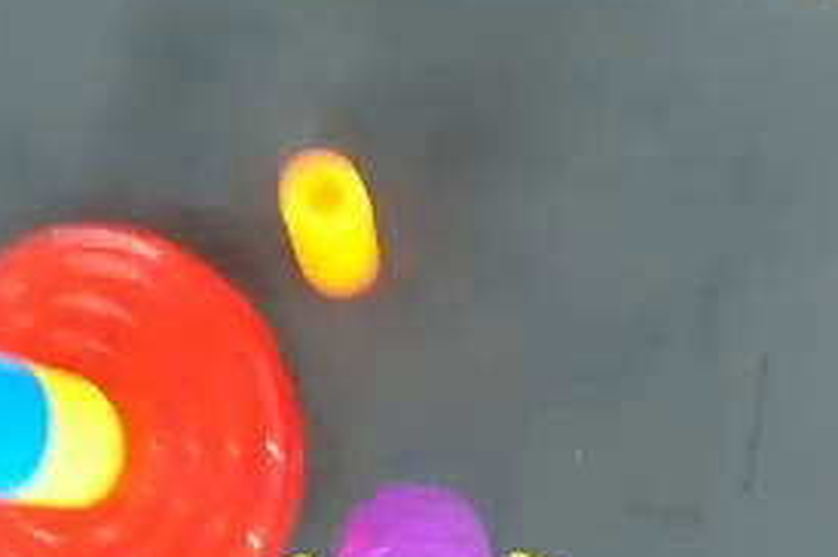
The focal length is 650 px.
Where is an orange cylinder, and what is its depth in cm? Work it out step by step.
Pixel: (322, 191)
Opposite edges: (287, 234), (370, 213)
Size in pixels = sqrt((370 - 287)^2 + (234 - 213)^2) = 86 px
Real size ≈ 2.9 cm
Depth = focal length * real size / size in pixels = 650 * 2.9 / 86 = 21.9 cm
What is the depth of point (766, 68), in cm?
28.6
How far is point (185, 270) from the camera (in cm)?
22.9
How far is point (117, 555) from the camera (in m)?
0.207
